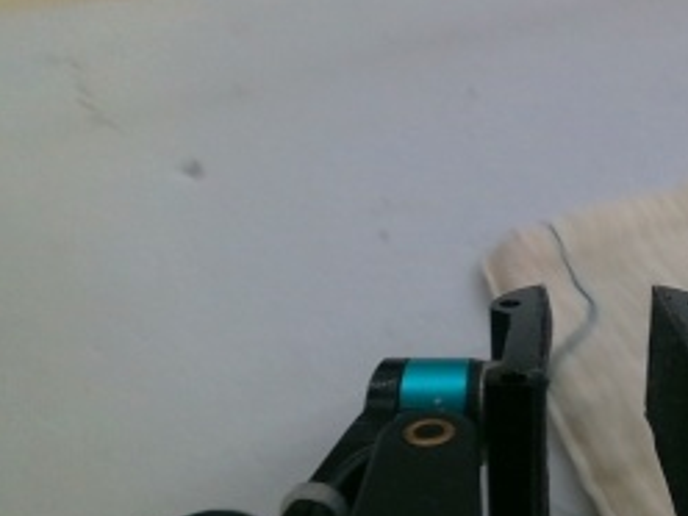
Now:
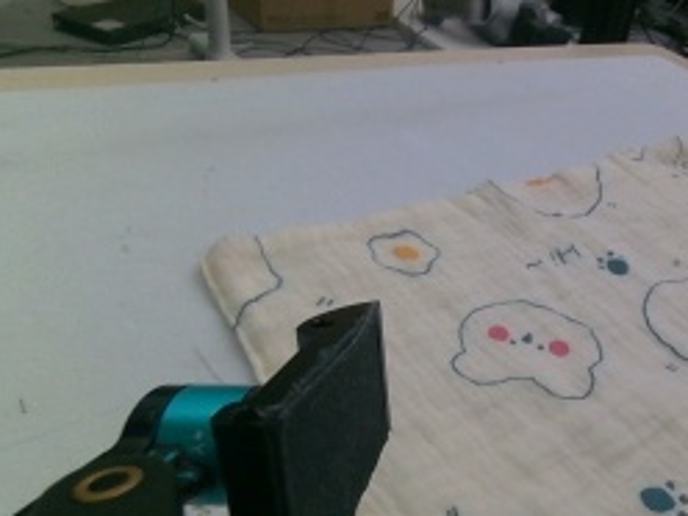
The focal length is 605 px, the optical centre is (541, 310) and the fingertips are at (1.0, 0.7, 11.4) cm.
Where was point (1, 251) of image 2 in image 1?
[244, 236]
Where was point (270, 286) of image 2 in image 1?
[581, 319]
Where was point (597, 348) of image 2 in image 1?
out of view
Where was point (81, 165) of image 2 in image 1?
[321, 96]
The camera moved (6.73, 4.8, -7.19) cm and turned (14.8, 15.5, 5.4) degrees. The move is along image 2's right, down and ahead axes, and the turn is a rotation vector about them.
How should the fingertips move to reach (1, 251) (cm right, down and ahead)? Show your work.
Match in image 1: (244, 236)
Lens distortion: small
With the camera's turn undone = (244, 236) rotated by (-14.8, -15.5, -5.4) degrees = (-1, 438)
Parallax in y = 438 - 251 = 187 px
Pixels from centre = 438 - 310 = 128 px
Depth = (focal length * move down - pixels from centre * move ahead) / parallax = (605 * 4.8 - 128 * (-7.19)) / 187 = (2904 - (-920.32)) / 187 = 3824.32 / 187 = 20.5 cm
Right of the camera ~ -18.5 cm
Down from the camera ~ -2.0 cm
From the fingertips = (right, down, depth) - fingertips = (-18.5, -2.0, 20.5) - (1.0, 0.7, 11.4) = (-19.5, -2.7, 9.1) cm
Between the fingers? no
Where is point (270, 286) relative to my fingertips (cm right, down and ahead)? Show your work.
Match in image 1: (581, 319)
Lens distortion: small
With the camera's turn undone = (581, 319) rotated by (-14.8, -15.5, -5.4) degrees = (422, 486)
Parallax in y = 486 - 286 = 200 px
Pixels from centre = 486 - 310 = 176 px
Depth = (focal length * move down - pixels from centre * move ahead) / parallax = (605 * 4.8 - 176 * (-7.19)) / 200 = (2904 - (-1265.44)) / 200 = 4169.44 / 200 = 20.8 cm
Right of the camera = (x - centre x) * depth / focal length = (270 - 541) * 20.8 / 605 = -9.3 cm
Down from the camera = (y - centre y) * depth / focal length = (286 - 310) * 20.8 / 605 = -0.8 cm
From the fingertips = (right, down, depth) - fingertips = (-9.3, -0.8, 20.8) - (1.0, 0.7, 11.4) = (-10.3, -1.5, 9.4) cm
Between the fingers? no
